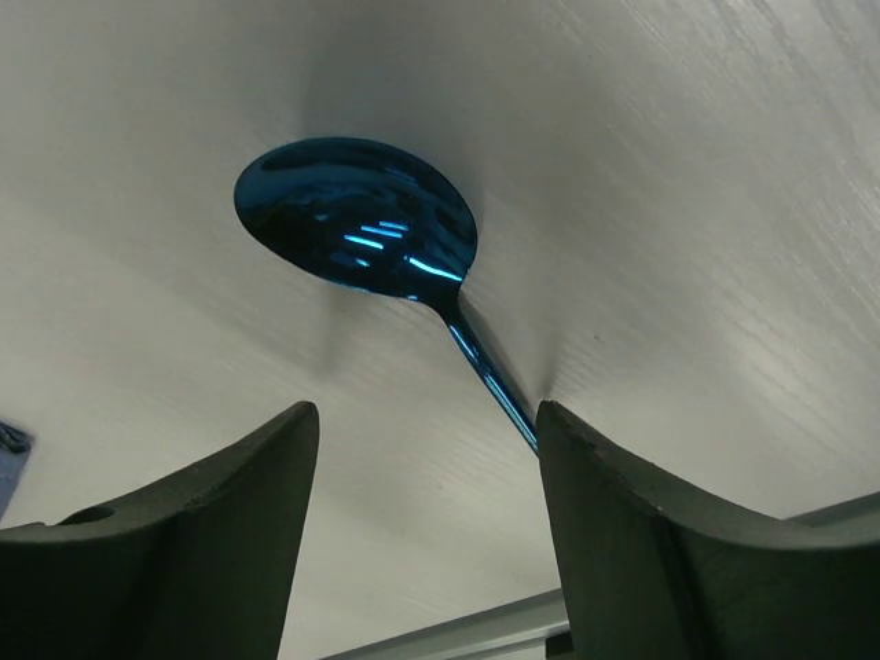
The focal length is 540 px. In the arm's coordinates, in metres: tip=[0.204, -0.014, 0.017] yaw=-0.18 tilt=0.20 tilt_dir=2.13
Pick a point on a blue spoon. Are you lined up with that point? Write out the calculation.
Blue spoon: pixel (360, 219)
Spot straight below the gripper: (429, 391)
Error right in the image ≈ -0.012 m
Error up in the image ≈ 0.062 m
Image right, in the arm's axes = (cos(yaw), sin(yaw)) = (cos(-0.18), sin(-0.18)) = (0.984, -0.179)
Image up, in the arm's axes = (-sin(yaw), cos(yaw)) = (0.179, 0.984)
Move = error right * image right + error up * image up = -0.012 * (0.984, -0.179) + 0.062 * (0.179, 0.984) = (-0.001, 0.063) m
New position = tip + move = (0.204, -0.014) + (-0.001, 0.063) = (0.203, 0.049) m
Length of the move = sqrt((-0.001)^2 + 0.063^2) = 0.063 m
Lined up (within 0.02 m)? 0.063 >= 0.02, so no
